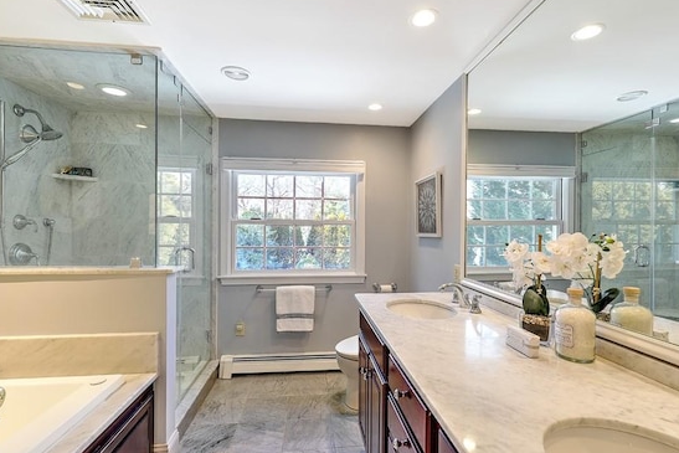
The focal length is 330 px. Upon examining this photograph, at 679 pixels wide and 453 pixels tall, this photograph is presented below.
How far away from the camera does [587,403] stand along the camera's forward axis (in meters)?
0.77

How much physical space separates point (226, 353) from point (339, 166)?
6.46ft

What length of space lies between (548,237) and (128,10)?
86.1 inches

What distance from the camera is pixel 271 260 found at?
3.06m

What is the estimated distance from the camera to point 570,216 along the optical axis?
1324 millimetres

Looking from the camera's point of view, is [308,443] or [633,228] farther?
[308,443]

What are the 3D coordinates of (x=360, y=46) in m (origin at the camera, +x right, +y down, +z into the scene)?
(0.12, -0.97, 1.78)

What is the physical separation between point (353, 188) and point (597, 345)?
2.34m

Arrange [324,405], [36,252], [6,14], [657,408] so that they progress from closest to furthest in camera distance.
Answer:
1. [657,408]
2. [6,14]
3. [36,252]
4. [324,405]

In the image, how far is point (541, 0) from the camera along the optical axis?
1.36 metres

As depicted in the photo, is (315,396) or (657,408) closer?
(657,408)

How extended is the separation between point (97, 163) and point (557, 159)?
9.41 feet

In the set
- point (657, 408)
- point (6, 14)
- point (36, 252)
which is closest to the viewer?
point (657, 408)

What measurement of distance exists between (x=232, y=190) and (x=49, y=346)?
1725mm

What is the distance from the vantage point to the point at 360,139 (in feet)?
10.0

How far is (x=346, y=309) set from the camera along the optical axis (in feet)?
10.0

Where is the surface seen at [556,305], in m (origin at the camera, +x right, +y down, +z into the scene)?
(0.87, 0.32, 1.29)

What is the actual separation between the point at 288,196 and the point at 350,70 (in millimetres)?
1370

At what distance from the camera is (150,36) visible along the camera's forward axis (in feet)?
5.78

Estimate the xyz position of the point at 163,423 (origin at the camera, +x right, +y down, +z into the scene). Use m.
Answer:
(-0.96, 1.07, 1.78)

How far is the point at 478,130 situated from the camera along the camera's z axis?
76.2 inches

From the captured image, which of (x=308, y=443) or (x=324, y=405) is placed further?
(x=324, y=405)

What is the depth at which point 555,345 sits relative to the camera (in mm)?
1081
